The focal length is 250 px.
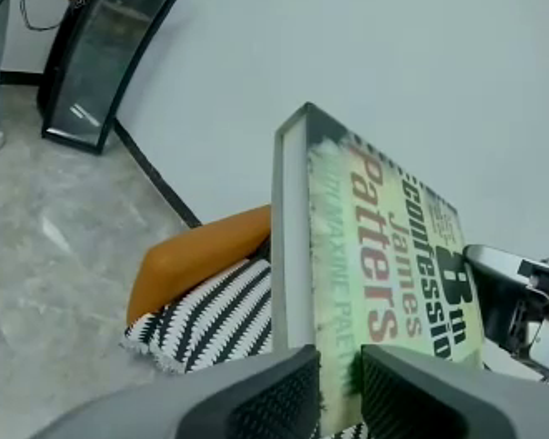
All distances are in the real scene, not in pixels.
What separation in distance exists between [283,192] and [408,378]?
10.9cm

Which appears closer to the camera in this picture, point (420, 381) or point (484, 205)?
point (420, 381)

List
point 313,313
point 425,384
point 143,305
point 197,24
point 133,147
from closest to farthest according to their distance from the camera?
point 425,384 < point 313,313 < point 143,305 < point 197,24 < point 133,147

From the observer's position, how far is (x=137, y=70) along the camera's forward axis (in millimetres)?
1140

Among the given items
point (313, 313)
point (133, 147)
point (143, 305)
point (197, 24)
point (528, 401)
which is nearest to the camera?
point (528, 401)

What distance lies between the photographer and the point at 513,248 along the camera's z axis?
0.578m

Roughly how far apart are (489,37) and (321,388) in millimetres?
902

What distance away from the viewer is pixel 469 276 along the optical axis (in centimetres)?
21.1

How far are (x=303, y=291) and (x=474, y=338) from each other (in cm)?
20.3

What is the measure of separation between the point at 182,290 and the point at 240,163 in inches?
24.66

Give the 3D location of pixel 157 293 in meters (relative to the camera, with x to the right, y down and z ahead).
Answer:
(-0.228, 0.137, 0.477)

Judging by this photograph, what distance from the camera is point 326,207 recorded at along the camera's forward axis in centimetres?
13.0

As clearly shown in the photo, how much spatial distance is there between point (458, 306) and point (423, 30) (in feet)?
2.583

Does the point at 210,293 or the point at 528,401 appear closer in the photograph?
the point at 528,401

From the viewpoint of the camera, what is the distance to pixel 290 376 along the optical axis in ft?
0.277

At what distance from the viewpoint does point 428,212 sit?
18.8cm

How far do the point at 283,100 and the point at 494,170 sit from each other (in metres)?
0.737

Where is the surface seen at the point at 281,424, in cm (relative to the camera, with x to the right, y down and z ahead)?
(-0.2, 7.6, 7.9)

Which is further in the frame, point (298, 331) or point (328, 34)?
point (328, 34)

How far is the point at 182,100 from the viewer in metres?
1.070

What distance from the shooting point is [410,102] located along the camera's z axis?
2.084ft

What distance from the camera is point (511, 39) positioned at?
0.414 m

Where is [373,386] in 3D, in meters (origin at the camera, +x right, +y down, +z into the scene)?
(0.039, 0.073, 0.090)
